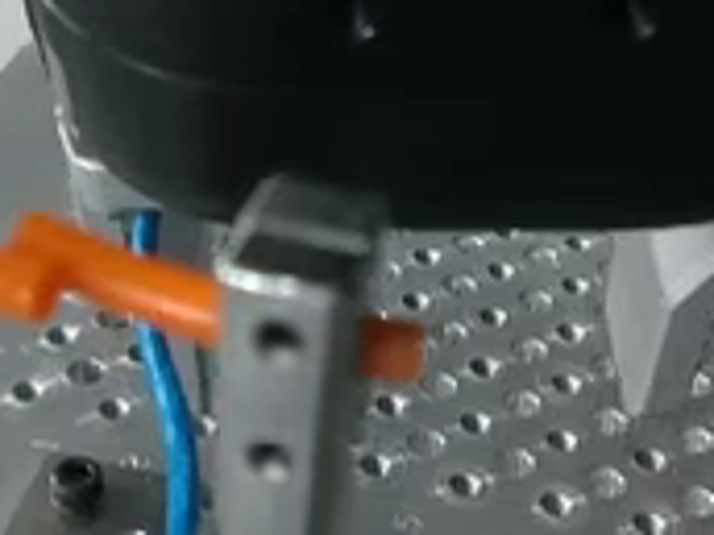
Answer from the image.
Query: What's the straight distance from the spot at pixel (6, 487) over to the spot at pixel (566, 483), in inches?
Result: About 4.8 in.
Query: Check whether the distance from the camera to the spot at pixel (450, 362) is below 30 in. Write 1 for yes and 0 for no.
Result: 1
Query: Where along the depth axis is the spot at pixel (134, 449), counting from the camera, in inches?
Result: About 10.7 in.
